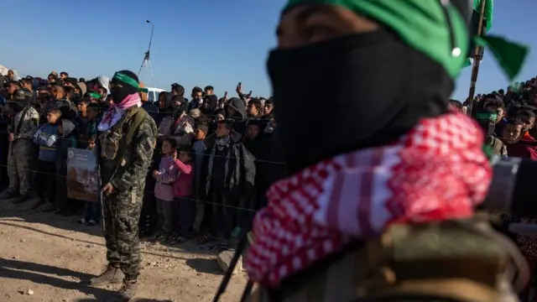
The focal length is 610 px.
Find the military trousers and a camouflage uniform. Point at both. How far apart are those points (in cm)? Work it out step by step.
Military trousers: pixel (123, 230), depth ≈ 482.9 cm
Camouflage uniform: pixel (127, 194), depth ≈ 480.1 cm
Gap in the image plane ≈ 29.0 cm
Depth gap = 482.9 - 480.1 = 2.8 cm
Total distance = sqrt(gap in the image plane^2 + depth gap^2) = sqrt(29.0^2 + 2.8^2) = 29.1 cm
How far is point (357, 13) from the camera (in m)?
2.160
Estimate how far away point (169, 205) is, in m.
6.300
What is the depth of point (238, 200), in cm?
611.8
